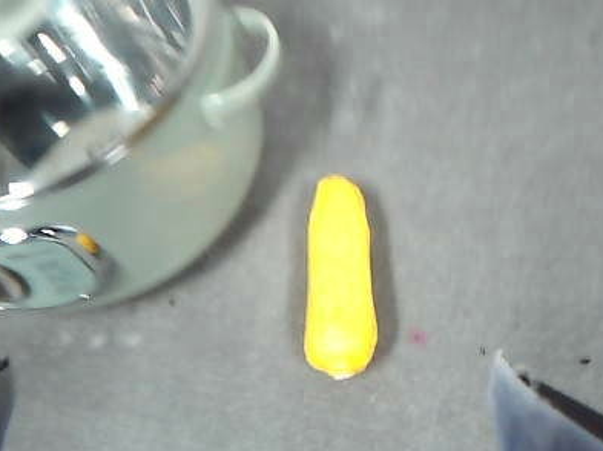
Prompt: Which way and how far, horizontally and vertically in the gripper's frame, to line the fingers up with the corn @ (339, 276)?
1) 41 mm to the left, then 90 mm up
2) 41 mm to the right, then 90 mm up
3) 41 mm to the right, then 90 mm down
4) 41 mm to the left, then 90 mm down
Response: 3)

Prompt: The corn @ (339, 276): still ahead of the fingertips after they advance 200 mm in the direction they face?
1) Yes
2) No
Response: 1)

